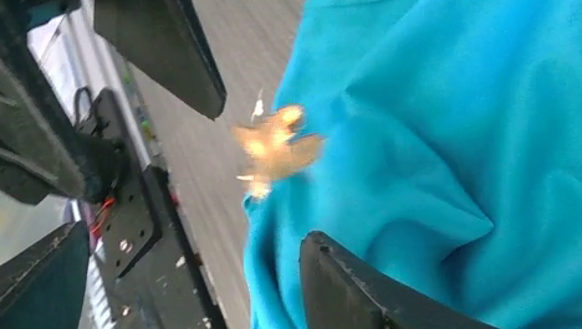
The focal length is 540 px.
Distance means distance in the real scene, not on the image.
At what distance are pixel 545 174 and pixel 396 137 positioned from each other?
0.063 m

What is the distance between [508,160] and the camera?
0.243 m

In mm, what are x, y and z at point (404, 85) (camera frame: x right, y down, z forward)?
(57, -41, 291)

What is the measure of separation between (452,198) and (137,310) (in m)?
0.276

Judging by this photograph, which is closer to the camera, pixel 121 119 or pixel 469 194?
pixel 469 194

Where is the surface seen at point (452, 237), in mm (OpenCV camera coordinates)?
(65, 31, 236)

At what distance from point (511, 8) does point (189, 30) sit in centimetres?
15.4

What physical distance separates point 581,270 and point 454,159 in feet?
0.249

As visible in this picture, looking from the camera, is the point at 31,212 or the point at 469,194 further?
the point at 31,212

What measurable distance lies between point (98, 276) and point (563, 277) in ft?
1.253

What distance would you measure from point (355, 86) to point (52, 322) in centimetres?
21.2

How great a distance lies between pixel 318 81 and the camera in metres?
0.342

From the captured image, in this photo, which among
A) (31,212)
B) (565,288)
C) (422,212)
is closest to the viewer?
(565,288)

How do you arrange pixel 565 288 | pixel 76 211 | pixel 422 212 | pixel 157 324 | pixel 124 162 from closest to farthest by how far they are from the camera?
pixel 565 288
pixel 422 212
pixel 157 324
pixel 124 162
pixel 76 211

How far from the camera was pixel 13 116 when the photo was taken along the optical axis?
16.1 cm

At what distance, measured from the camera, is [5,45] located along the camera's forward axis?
0.146 metres

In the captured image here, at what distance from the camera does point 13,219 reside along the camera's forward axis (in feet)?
2.138

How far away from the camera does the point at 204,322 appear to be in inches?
14.37

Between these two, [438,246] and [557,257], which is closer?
[557,257]

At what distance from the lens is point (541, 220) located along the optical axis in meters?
0.226

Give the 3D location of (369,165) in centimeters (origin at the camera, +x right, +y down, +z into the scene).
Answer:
(3.4, 0.1, 24.7)

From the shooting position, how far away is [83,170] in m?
0.161

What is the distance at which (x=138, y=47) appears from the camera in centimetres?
21.9
